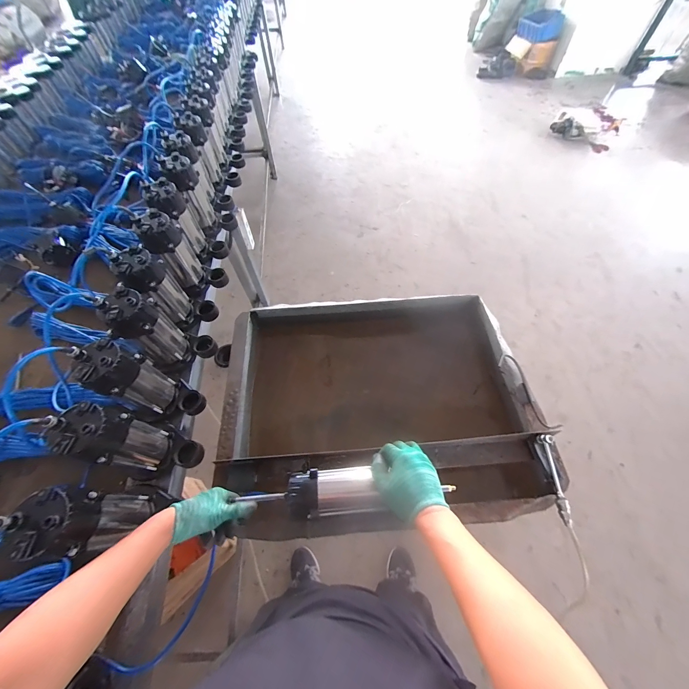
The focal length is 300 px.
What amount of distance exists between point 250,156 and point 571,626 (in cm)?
305.3

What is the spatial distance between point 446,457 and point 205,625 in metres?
1.200

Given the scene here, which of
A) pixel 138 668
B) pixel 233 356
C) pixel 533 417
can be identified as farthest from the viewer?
pixel 233 356

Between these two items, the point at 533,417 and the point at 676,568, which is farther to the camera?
the point at 676,568

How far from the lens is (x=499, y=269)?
6.993ft

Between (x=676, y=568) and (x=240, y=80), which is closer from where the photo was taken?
(x=676, y=568)

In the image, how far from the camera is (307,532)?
0.596m

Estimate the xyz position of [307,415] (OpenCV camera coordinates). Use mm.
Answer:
(-112, 216, 900)

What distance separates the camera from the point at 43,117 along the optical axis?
4.791ft

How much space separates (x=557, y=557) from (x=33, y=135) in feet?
9.818

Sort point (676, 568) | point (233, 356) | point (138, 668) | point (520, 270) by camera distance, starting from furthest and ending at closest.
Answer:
point (520, 270), point (676, 568), point (233, 356), point (138, 668)

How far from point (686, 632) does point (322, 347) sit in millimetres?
1801

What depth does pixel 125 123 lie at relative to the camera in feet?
4.080

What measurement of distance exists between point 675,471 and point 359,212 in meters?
2.392

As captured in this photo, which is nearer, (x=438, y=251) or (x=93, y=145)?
(x=93, y=145)

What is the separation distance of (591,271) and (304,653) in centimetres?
263.6

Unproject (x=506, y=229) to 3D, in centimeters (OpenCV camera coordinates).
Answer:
(129.9, -92.9, 239.5)

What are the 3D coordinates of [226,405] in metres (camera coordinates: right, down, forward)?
(-0.297, 0.154, 0.749)

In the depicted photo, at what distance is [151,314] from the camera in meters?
0.654

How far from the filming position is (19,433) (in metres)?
0.646

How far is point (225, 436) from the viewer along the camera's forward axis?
711 mm

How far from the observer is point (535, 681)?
28.1 cm

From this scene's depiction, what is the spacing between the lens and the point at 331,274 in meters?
2.055
